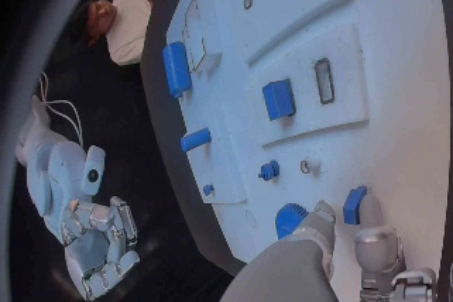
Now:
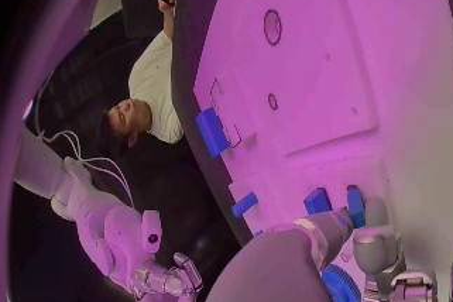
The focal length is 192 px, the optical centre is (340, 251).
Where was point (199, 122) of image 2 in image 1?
[165, 55]
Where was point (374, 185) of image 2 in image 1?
[347, 57]
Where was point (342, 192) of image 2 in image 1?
[308, 77]
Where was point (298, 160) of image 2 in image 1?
[262, 65]
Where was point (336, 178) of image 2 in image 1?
[303, 61]
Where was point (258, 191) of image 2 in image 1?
[214, 124]
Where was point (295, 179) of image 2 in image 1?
[256, 89]
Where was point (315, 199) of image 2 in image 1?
[276, 86]
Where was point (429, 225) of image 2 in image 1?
[409, 99]
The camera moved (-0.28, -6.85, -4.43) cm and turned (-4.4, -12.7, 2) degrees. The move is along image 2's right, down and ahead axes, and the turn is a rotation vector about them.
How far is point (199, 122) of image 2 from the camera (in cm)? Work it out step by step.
Same point in image 1: (165, 55)
Lens distortion: too large to triangulate
Estimated depth ~ 21.9 cm
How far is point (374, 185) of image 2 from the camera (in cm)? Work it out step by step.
Same point in image 1: (347, 57)
Lens distortion: too large to triangulate
Estimated depth ~ 13.1 cm
